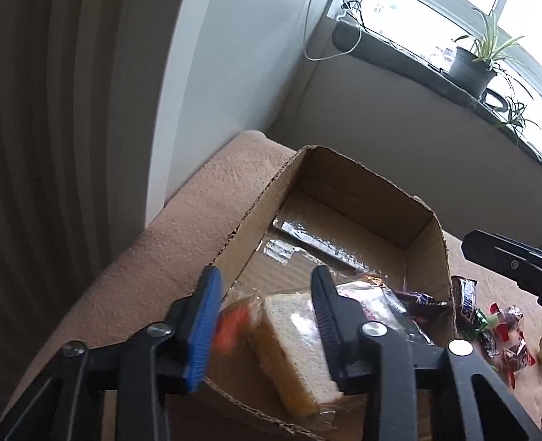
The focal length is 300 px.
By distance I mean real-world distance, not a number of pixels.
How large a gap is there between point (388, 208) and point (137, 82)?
10.81 inches

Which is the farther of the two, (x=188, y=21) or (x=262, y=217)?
(x=262, y=217)

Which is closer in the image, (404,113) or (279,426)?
(279,426)

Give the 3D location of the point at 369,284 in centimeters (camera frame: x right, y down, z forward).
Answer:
(7.6, 5.0, 21.5)

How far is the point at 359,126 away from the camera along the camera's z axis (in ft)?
2.502

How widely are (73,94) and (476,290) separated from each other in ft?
1.647

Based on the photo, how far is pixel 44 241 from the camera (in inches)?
10.81

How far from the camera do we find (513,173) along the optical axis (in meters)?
0.686

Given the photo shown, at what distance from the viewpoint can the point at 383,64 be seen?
644 mm

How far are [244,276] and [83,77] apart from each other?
192 mm

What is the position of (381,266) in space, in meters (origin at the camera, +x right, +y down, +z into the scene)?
(0.115, 0.049, 0.292)

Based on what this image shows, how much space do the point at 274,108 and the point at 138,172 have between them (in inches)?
20.34

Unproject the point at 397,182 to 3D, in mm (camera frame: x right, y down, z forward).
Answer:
(379, -110, 822)

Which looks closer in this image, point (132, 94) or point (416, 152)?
point (132, 94)

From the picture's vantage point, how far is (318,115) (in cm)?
77.9

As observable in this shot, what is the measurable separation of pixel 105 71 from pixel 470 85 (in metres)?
0.892

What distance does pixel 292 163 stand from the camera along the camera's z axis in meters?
0.260

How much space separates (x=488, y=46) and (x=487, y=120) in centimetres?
24.1

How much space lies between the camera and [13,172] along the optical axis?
191 mm

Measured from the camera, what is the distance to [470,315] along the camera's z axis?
26.5cm

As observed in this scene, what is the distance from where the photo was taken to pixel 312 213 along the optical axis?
1.028 ft

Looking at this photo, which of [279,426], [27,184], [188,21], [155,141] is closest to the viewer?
[279,426]

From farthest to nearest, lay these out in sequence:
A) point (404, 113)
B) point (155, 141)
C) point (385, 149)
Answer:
point (385, 149) > point (404, 113) > point (155, 141)
